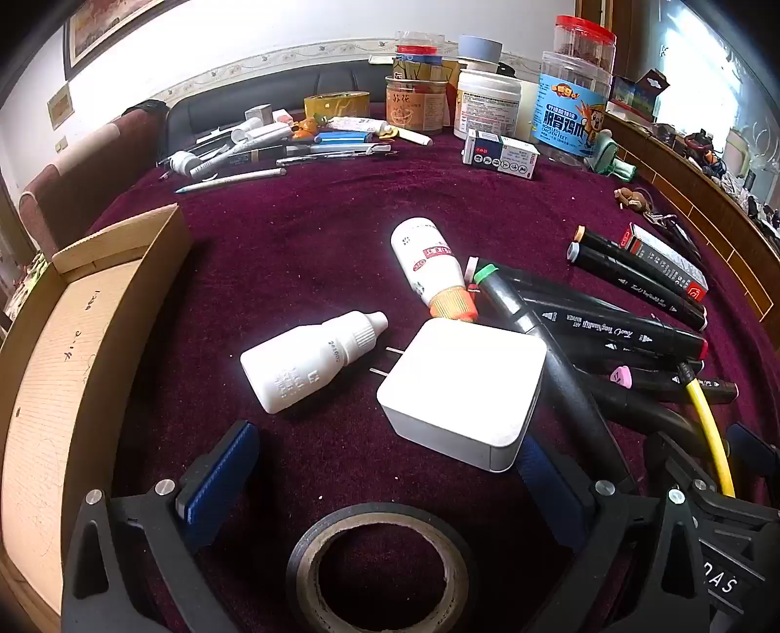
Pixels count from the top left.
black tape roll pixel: 384,559
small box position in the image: 502,153
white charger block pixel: 463,389
